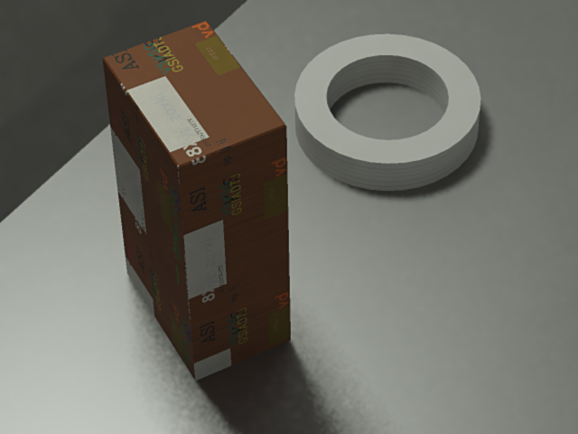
> Given pixel 505,175 and the box at 201,196, return the one farther from the camera.
A: the box at 201,196
B: pixel 505,175
B
> Straight-line distance, the box at 201,196 to pixel 505,175?
A: 57 centimeters
B: 13 centimeters
C: 27 centimeters
C
> How far back from the lens is pixel 116,146?
A: 105 centimeters
B: 52 centimeters
A
> Which of pixel 446,140 and pixel 135,60 is at the front, depth-wise?
A: pixel 135,60
B: pixel 446,140
A
> How much distance separates the camera from pixel 116,236?
A: 57 centimeters
B: 115 centimeters
B
> In three-dimensional space, how far apart are pixel 477,73 and pixel 116,146?
A: 64 centimeters
B: 6 centimeters
C: 30 centimeters
D: 14 centimeters
C
> From the camera, how far is pixel 477,73?
A: 124 centimeters
B: 67 centimeters
A
